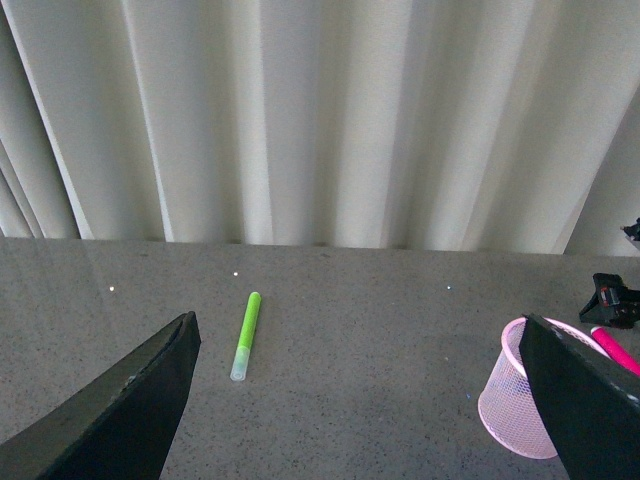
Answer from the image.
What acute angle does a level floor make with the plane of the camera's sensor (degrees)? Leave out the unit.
59
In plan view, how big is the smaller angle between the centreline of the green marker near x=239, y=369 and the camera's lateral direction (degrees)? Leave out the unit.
89
